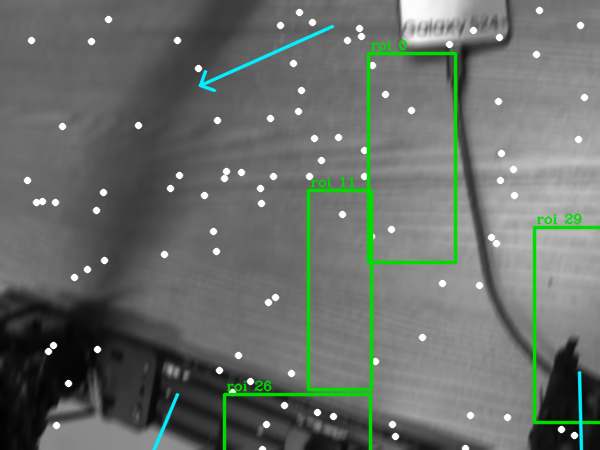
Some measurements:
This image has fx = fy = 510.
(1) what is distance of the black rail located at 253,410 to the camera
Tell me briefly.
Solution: Maybe 39.7 centimetres.
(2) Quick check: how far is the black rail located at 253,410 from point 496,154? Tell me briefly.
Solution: approx 26.0 centimetres
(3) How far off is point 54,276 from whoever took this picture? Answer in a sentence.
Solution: I'd say 53.5 centimetres.
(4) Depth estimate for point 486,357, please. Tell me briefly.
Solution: About 34.3 centimetres from the camera.
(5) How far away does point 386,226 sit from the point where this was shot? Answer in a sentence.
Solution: I'd say 37.9 centimetres.
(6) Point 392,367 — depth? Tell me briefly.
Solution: About 37.1 centimetres.
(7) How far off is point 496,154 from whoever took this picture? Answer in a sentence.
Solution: That's 34.7 centimetres.
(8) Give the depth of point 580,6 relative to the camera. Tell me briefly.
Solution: Roughly 32.8 centimetres from the viewpoint.
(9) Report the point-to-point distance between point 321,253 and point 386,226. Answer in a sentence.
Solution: I'd say 5.6 centimetres.
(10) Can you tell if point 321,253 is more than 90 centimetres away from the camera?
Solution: no
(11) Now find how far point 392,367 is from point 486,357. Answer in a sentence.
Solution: My estimate is 6.6 centimetres.
